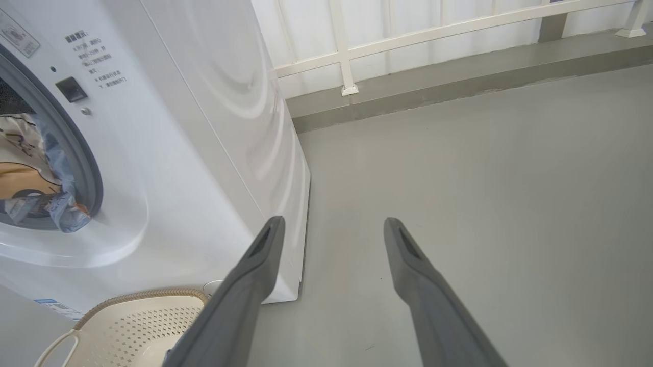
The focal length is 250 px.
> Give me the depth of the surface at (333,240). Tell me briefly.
Around 59.0 centimeters.
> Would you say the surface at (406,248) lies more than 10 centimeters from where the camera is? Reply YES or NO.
NO
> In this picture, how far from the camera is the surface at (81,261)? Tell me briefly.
It's roughly 40.9 centimeters from the lens.
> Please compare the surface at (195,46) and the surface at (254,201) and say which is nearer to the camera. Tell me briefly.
the surface at (195,46)
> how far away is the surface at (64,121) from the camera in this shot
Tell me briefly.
Estimated at 26.0 centimeters.
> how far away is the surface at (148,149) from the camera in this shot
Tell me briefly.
Roughly 25.9 centimeters.
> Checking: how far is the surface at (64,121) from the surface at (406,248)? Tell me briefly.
Straight line: 36.3 centimeters.
